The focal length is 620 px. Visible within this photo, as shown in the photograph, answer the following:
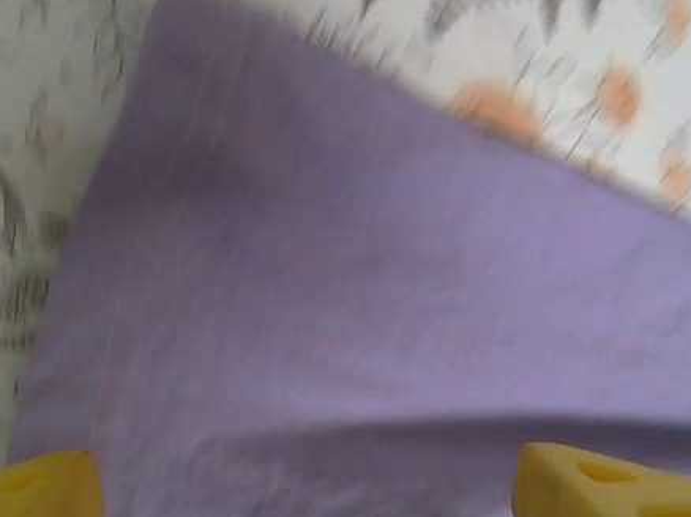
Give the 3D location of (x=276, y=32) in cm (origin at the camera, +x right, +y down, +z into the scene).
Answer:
(-1.8, -5.8, 15.4)

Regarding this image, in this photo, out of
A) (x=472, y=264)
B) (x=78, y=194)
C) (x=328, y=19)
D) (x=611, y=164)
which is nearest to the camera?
(x=78, y=194)

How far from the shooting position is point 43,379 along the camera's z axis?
129mm

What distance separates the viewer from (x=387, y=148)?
16.9 centimetres

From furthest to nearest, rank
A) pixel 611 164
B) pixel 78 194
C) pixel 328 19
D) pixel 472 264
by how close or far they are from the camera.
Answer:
pixel 611 164
pixel 472 264
pixel 328 19
pixel 78 194

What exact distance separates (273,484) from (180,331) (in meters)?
0.05

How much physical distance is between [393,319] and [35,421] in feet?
0.30

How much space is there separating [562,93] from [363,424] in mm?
120

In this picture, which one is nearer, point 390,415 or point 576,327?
point 390,415

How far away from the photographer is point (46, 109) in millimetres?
129

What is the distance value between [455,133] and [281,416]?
0.304 ft

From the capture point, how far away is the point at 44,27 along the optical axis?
12.9 centimetres

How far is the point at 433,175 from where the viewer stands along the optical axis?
0.18 metres

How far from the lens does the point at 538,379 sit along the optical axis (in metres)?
0.19

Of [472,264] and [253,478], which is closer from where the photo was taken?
[253,478]

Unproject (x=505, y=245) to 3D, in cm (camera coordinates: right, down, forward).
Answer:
(4.7, -0.4, 18.7)

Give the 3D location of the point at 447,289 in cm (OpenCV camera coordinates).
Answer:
(2.9, 0.9, 17.7)

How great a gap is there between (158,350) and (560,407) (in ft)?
0.41

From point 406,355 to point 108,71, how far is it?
10.5cm

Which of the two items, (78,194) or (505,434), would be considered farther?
(505,434)

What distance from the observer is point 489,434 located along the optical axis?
0.18m

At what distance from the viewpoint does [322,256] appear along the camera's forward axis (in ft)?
0.52

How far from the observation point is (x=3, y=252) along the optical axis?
0.13 m
